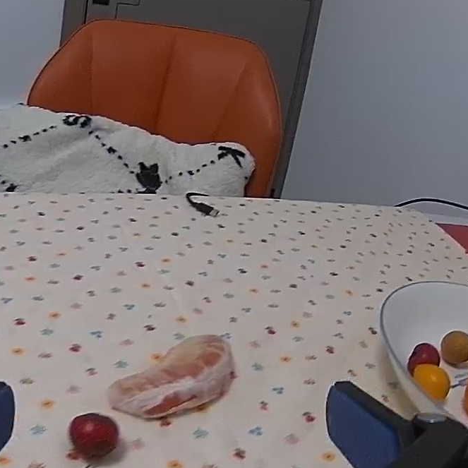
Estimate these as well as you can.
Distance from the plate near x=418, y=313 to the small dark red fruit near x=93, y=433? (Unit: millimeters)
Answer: 268 mm.
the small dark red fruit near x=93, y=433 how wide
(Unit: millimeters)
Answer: 24 mm.
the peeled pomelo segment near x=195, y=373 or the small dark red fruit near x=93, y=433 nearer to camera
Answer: The small dark red fruit.
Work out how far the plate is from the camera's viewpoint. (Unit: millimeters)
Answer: 376 mm.
